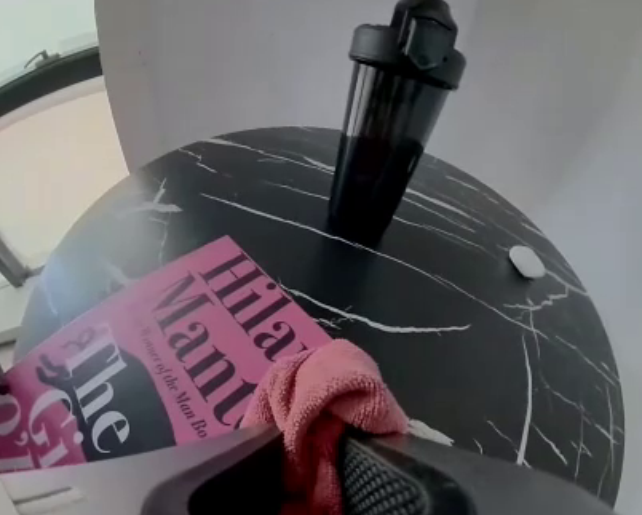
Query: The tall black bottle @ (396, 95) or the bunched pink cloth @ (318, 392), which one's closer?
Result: bunched pink cloth
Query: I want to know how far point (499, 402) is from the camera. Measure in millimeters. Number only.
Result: 158
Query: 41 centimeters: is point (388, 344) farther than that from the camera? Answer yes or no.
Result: No
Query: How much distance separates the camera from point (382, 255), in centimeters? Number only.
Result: 25.8
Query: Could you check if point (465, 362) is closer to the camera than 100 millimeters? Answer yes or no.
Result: No
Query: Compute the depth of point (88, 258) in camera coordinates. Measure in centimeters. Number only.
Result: 19.6
